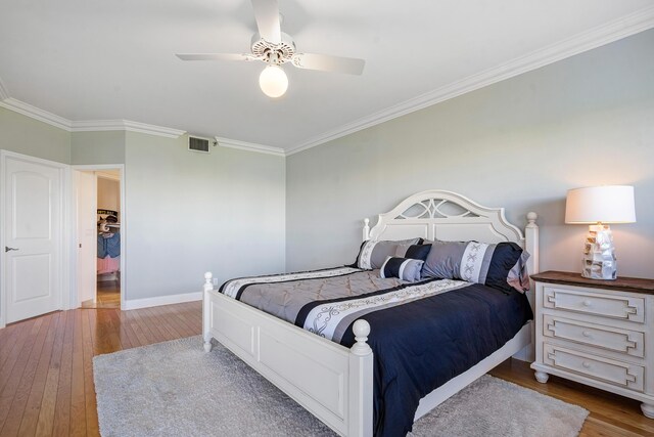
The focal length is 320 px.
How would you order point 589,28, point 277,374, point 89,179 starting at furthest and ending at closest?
point 89,179
point 589,28
point 277,374

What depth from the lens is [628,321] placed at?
204 centimetres

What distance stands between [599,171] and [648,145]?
309 millimetres

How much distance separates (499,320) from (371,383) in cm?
130

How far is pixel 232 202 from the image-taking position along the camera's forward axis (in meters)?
5.51

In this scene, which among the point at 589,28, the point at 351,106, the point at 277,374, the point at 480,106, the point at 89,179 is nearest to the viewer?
the point at 277,374

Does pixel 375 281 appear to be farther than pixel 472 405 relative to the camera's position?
Yes

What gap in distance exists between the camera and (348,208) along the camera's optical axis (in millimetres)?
4727

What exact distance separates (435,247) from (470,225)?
1.63 ft

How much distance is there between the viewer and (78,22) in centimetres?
232

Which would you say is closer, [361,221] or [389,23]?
[389,23]

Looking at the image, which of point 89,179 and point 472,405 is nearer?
point 472,405

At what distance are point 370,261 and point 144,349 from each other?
2384mm

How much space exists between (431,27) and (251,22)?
1324mm

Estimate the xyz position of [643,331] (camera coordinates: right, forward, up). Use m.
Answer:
(1.94, 1.99, -0.69)

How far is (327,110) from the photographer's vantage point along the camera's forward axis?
13.4ft

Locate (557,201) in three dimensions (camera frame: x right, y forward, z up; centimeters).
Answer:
(192, 270, 15)

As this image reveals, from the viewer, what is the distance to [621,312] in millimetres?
2061

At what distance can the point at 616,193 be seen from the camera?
2.14 m

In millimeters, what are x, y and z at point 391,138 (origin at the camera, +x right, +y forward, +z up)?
(825, 4109, 1013)

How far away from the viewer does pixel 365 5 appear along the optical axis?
7.14ft

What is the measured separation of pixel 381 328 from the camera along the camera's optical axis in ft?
5.31

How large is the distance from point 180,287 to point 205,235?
87 centimetres
